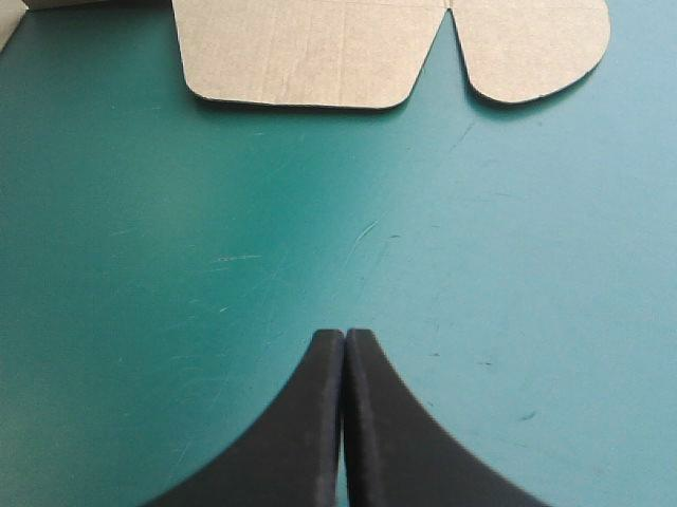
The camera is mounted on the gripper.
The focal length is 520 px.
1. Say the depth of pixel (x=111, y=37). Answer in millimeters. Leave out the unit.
316
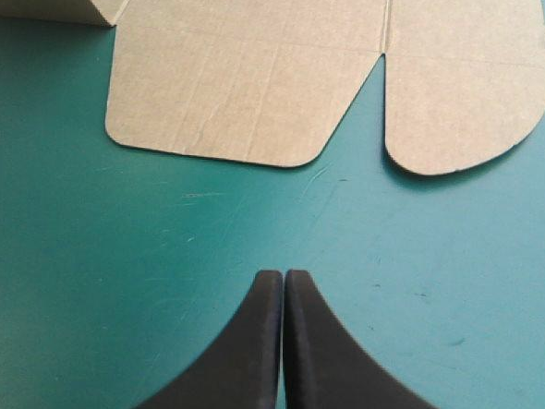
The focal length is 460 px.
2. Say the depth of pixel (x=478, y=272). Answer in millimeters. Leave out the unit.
207
